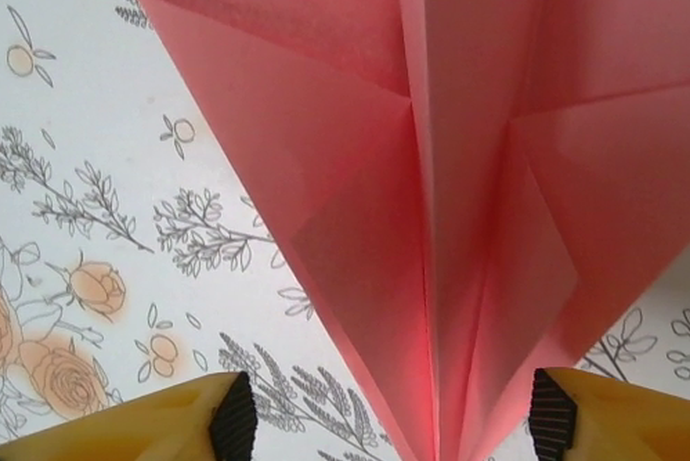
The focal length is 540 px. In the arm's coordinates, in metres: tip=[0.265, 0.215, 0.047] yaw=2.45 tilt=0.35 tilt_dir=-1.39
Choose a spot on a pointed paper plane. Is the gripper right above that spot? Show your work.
Pointed paper plane: pixel (494, 134)
Spot straight below the gripper: (407, 364)
Gap right in the picture ≈ 0.015 m
Gap up in the picture ≈ 0.043 m
Picture right, in the arm's axes = (cos(yaw), sin(yaw)) = (cos(2.45), sin(2.45)) = (-0.770, 0.638)
Picture up, in the arm's axes = (-sin(yaw), cos(yaw)) = (-0.638, -0.770)
Move = gap right × picture right + gap up × picture up = 0.015 × (-0.770, 0.638) + 0.043 × (-0.638, -0.770) = (-0.039, -0.024) m
New position = tip + move = (0.265, 0.215) + (-0.039, -0.024) = (0.226, 0.191) m
Length of the move = √((-0.039)² + (-0.024)²) = 0.046 m
Lined up (within 0.02 m)? 0.046 ≥ 0.02, so no
